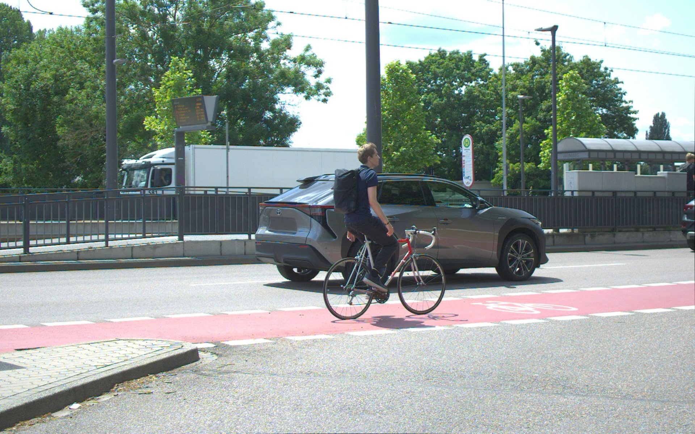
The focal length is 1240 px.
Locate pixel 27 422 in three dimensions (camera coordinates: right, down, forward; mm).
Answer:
(-1968, 1293, 7691)

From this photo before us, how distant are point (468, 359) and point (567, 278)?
9366 mm

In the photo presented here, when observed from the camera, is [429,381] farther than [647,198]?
No

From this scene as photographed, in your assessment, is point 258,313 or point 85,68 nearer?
point 258,313

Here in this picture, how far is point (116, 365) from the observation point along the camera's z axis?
9.69 meters

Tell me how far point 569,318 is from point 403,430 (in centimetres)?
668

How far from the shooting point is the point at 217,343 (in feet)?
38.0

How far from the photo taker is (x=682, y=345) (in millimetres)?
11900

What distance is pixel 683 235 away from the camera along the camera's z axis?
87.3 feet

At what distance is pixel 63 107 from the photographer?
77.2 m

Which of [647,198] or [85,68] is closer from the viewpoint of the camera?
[647,198]

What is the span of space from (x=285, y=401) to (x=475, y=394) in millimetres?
1439

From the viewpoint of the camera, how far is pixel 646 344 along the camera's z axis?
471 inches

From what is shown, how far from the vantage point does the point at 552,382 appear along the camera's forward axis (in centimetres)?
964

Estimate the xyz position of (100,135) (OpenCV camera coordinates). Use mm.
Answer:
(-13459, -4212, 68209)

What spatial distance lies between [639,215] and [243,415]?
21.9 m

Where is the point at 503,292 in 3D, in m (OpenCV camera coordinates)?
(2.18, 1.10, 17.09)

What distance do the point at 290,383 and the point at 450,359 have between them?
1.99m

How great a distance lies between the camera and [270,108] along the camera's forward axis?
70.6 m

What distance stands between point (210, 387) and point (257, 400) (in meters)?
0.68

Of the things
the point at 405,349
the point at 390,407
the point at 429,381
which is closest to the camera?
the point at 390,407

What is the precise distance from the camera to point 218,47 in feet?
231

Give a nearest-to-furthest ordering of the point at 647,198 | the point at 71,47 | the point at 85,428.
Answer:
the point at 85,428
the point at 647,198
the point at 71,47
